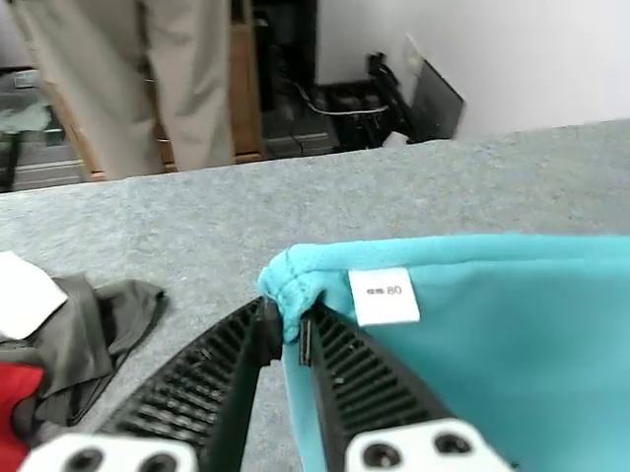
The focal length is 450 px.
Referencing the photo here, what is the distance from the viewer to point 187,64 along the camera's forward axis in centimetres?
76.3

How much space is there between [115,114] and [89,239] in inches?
14.59

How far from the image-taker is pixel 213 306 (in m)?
0.469

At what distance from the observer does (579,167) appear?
58.3 cm

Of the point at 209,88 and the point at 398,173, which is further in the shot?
the point at 209,88

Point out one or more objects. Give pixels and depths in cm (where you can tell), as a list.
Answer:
- white label (384,296)
- dark shirt (90,333): 40.8 cm
- red shirt (14,386)

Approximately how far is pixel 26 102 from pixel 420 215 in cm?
166.5

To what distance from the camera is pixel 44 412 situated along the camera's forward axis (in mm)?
371

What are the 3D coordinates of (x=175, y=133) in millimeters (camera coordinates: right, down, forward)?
(-274, -202, 878)

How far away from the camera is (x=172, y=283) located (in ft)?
1.617

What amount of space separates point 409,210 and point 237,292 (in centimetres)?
23.0

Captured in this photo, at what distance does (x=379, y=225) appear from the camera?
21.15 inches

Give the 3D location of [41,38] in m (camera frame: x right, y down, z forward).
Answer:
(-0.427, -0.308, 0.687)

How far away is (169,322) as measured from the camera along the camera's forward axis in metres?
0.460

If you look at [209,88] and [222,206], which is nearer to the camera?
[222,206]

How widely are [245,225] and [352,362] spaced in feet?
1.508

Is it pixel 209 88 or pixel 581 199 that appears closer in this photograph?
pixel 581 199

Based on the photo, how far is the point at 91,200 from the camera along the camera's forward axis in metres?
0.590
